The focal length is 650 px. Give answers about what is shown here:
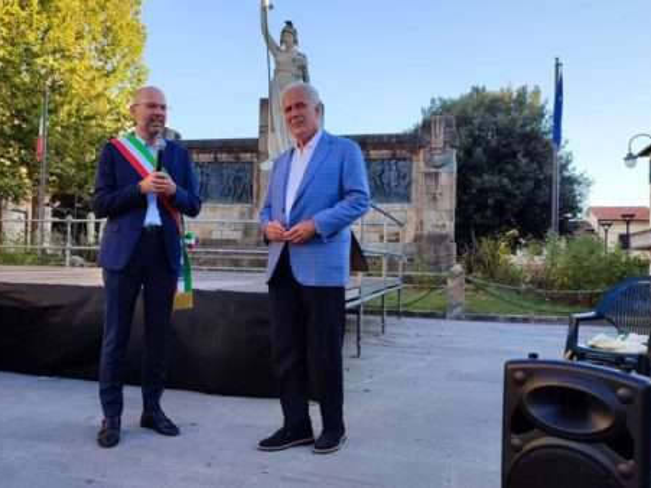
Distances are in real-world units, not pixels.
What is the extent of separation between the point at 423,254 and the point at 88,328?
11988mm

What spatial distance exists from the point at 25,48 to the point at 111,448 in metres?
21.6

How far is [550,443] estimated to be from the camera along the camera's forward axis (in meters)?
1.75

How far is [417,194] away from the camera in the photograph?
15973mm

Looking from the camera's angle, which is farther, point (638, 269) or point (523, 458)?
point (638, 269)

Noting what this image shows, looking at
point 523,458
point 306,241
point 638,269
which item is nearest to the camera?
point 523,458

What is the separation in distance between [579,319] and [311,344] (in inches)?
74.1

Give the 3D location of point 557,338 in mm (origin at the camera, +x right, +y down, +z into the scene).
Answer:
(3066, 1251, 8791)

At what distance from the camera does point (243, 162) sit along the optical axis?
16946 mm

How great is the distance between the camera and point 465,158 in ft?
95.4

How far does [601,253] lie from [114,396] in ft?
42.5

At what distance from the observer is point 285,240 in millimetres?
3287

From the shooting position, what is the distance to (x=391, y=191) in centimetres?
1613

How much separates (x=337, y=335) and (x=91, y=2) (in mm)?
24083

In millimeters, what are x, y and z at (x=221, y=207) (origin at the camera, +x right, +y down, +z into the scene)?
(-2719, -962, 16818)

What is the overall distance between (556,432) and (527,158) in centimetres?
2893

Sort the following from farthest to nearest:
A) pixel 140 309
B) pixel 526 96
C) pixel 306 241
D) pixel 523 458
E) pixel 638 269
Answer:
pixel 526 96 → pixel 638 269 → pixel 140 309 → pixel 306 241 → pixel 523 458

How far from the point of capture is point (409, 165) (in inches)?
632

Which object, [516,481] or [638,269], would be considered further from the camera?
[638,269]

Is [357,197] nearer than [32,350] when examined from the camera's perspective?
Yes

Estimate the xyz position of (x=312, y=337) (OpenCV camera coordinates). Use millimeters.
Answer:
(-68, 476, 3320)

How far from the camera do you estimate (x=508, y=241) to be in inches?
688

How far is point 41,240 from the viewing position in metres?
15.9
